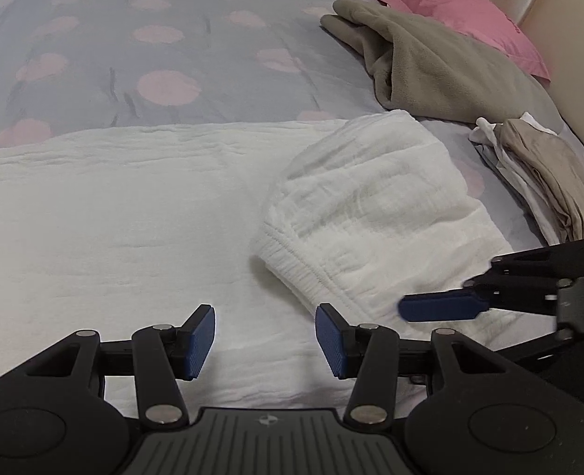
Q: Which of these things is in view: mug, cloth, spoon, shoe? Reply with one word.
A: Cloth
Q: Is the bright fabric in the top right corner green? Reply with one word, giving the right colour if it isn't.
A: Pink
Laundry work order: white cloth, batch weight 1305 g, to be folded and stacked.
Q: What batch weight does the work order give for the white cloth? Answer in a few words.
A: 1305 g
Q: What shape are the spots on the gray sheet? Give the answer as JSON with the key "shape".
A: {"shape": "round"}
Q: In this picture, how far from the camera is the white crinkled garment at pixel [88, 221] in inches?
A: around 9.0 inches
